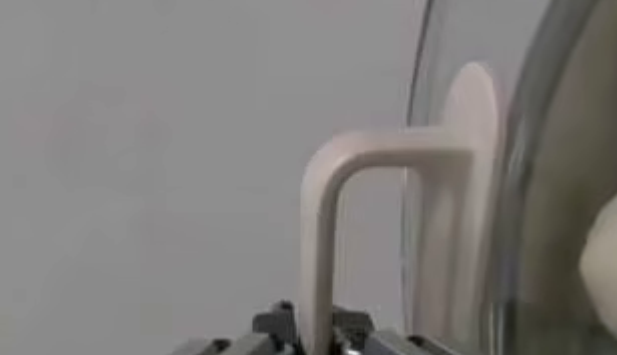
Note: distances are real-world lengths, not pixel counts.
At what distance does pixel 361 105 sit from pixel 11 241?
0.859ft

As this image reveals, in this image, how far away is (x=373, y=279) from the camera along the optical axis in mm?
481

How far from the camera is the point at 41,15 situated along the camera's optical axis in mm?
424

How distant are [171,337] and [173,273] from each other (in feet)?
0.158

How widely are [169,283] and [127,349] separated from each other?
0.192ft

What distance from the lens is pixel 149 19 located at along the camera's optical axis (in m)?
0.434

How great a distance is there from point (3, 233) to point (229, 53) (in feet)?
0.659

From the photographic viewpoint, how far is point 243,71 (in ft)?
1.466

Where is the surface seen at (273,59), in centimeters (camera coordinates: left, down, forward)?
(2.4, -8.1, 44.8)

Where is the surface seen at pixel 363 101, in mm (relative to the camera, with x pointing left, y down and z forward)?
(-37, -53, 458)

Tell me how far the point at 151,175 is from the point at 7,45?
0.422 ft

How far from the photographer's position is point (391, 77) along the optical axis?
458 millimetres

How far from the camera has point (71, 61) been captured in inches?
17.02

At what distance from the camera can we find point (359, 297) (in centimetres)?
48.2

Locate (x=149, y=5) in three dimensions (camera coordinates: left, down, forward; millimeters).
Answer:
(107, -115, 432)

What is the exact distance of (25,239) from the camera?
450 millimetres

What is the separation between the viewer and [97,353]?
1.540 feet

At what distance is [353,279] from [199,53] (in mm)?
194
